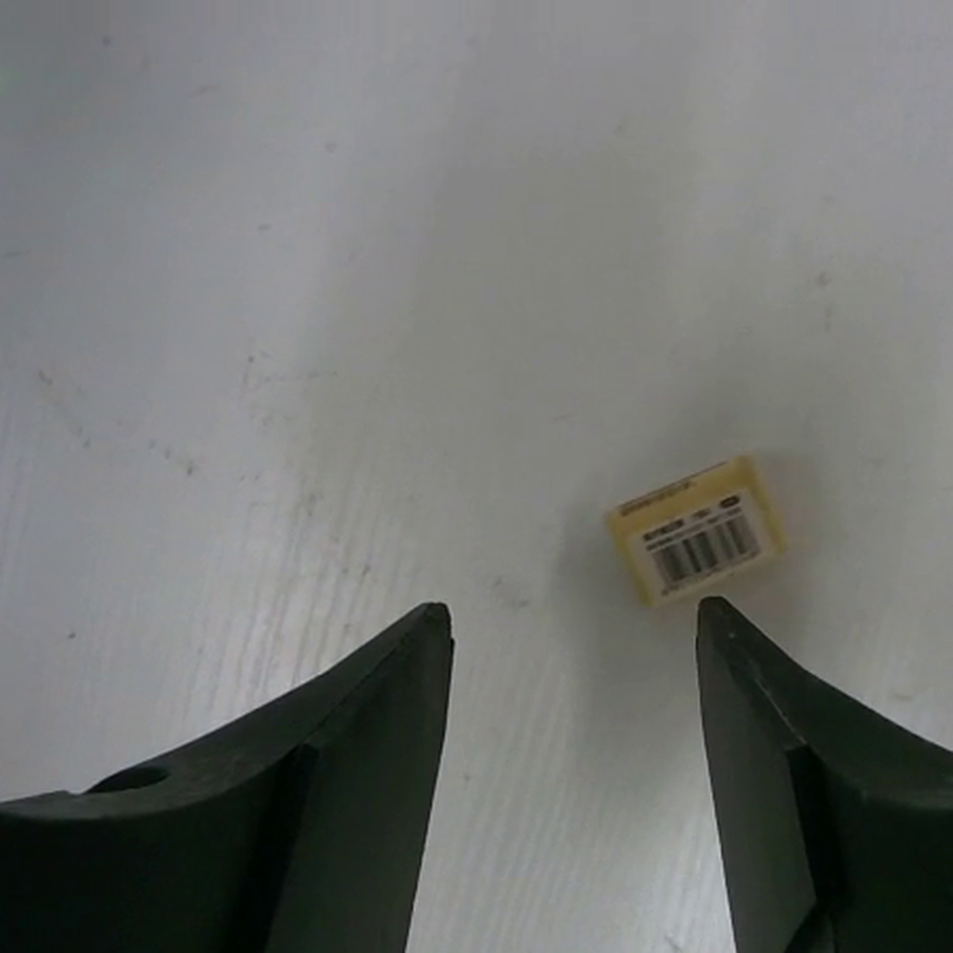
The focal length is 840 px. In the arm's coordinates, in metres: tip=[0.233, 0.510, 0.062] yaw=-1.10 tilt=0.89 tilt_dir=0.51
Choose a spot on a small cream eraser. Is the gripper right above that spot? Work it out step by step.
Small cream eraser: pixel (705, 528)
Spot straight below the gripper: (588, 600)
Error right in the image ≈ 0.025 m
Error up in the image ≈ 0.015 m
Image right, in the arm's axes = (cos(yaw), sin(yaw)) = (cos(-1.10), sin(-1.10)) = (0.454, -0.891)
Image up, in the arm's axes = (-sin(yaw), cos(yaw)) = (0.891, 0.454)
Move = error right * image right + error up * image up = 0.025 * (0.454, -0.891) + 0.015 * (0.891, 0.454) = (0.025, -0.015) m
Goal = tip + move = (0.233, 0.510) + (0.025, -0.015) = (0.258, 0.495) m
Distance to move = sqrt(0.025^2 + (-0.015)^2) = 0.029 m
Lined up (within 0.02 m)? 0.029 >= 0.02, so no
